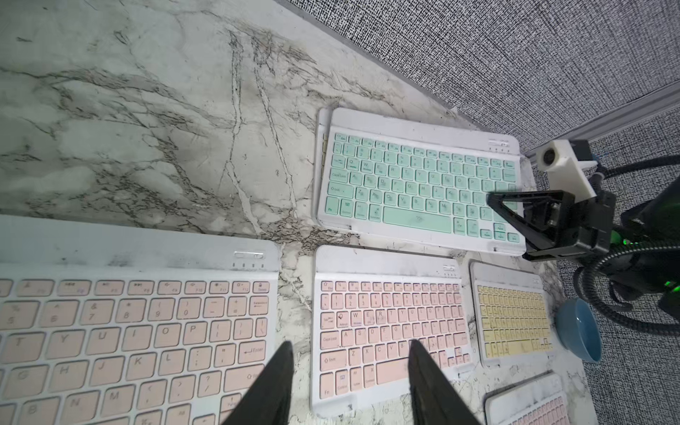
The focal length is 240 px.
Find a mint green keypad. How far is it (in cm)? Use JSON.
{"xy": [393, 183], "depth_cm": 28.9}
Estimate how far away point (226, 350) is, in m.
0.18
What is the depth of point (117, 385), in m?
0.15
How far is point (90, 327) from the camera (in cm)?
15.1
